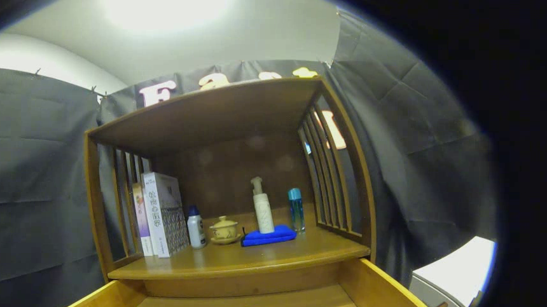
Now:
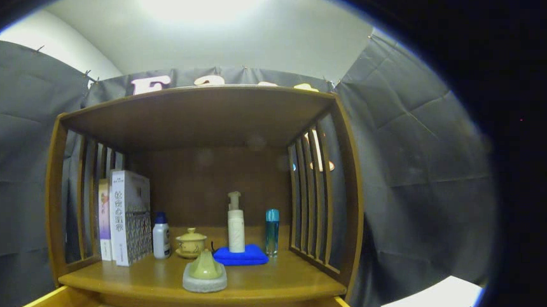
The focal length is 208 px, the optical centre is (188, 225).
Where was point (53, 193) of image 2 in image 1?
[93, 198]
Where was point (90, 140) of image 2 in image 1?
[118, 151]
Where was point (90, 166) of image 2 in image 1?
[122, 173]
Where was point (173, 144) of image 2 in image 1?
[193, 143]
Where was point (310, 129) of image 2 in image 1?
[310, 111]
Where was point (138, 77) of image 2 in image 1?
[144, 86]
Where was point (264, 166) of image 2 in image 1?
[280, 151]
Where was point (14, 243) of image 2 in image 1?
[57, 253]
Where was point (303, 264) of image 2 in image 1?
[329, 235]
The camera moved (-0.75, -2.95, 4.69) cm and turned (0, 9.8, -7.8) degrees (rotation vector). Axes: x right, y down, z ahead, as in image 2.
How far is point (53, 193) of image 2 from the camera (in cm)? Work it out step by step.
Same point in image 1: (93, 198)
Lens distortion: too large to triangulate
Estimated depth ≈ 33.0 cm
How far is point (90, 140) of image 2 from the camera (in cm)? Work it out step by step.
Same point in image 1: (118, 151)
Lens distortion: too large to triangulate
Estimated depth ≈ 44.2 cm
